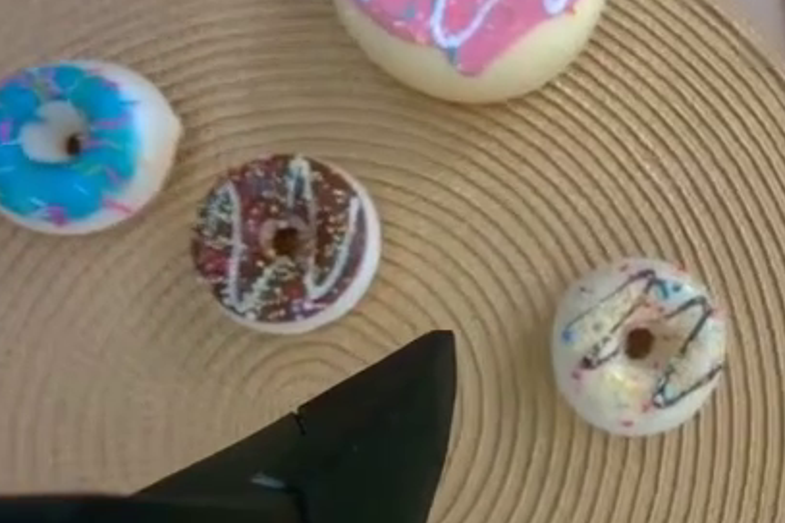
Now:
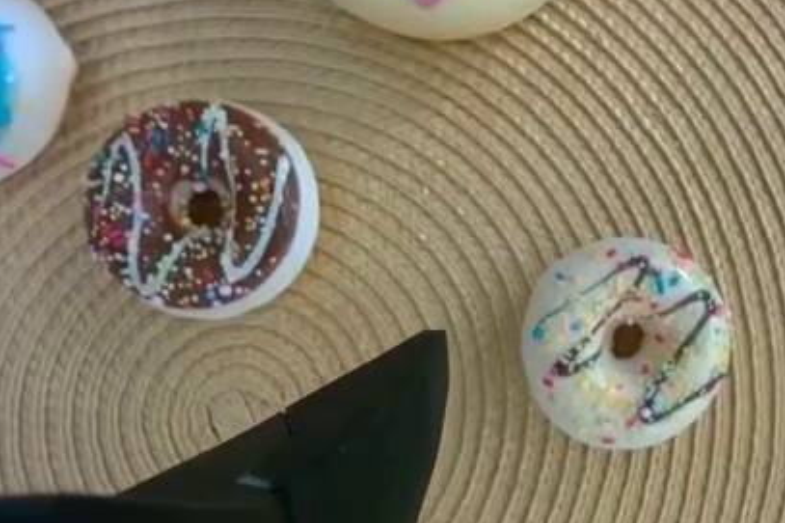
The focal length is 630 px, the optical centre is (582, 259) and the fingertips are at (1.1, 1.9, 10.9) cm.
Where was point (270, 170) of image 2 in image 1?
[345, 207]
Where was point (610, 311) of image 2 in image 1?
[625, 315]
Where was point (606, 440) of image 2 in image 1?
[626, 424]
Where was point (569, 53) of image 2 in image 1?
[580, 111]
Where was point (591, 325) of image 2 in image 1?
[610, 326]
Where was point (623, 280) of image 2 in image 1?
[635, 288]
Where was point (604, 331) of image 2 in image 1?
[621, 332]
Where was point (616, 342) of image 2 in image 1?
[630, 344]
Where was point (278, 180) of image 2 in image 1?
[351, 215]
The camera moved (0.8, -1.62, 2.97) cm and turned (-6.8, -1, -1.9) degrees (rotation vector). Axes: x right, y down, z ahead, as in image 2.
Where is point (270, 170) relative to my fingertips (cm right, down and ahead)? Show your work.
In image 1: (345, 207)
Lens distortion: small
Without the rotation = (345, 207) rotated by (6.8, 1, 1.9) degrees = (357, 123)
Parallax in x = 357 - 270 = 87 px
Pixels from centre = 357 - 582 = -225 px
Depth = (focal length * move right - pixels from centre * move ahead) / parallax = (630 * 0.8 - (-225) * 2.97) / 87 = (504 - (-668.25)) / 87 = 1172.25 / 87 = 13.5 cm
Right of the camera = (x - centre x) * depth / focal length = (270 - 582) * 13.5 / 630 = -6.7 cm
Down from the camera = (y - centre y) * depth / focal length = (170 - 259) * 13.5 / 630 = -1.9 cm
Offset = (right, down, depth) - fingertips = (-6.7, -1.9, 13.5) - (1.1, 1.9, 10.9) = (-7.8, -3.8, 2.6) cm
If I closed now, would that point be between the fingertips? no
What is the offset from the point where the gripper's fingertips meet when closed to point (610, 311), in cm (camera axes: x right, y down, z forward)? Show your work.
In image 1: (625, 315)
Lens distortion: small
Without the rotation = (625, 315) rotated by (6.8, 1, 1.9) degrees = (635, 242)
Parallax in y = 242 - 311 = -69 px
Pixels from centre = 242 - 259 = -17 px
Depth = (focal length * move down - pixels from centre * move ahead) / parallax = (630 * (-1.62) - (-17) * 2.97) / (-69) = (-1020.6 - (-50.49)) / (-69) = -970.11 / (-69) = 14.1 cm
Right of the camera = (x - centre x) * depth / focal length = (610 - 582) * 14.1 / 630 = 0.6 cm
Down from the camera = (y - centre y) * depth / focal length = (311 - 259) * 14.1 / 630 = 1.2 cm
Offset = (right, down, depth) - fingertips = (0.6, 1.2, 14.1) - (1.1, 1.9, 10.9) = (-0.5, -0.7, 3.2) cm
If I closed now, would that point be between the fingertips? no
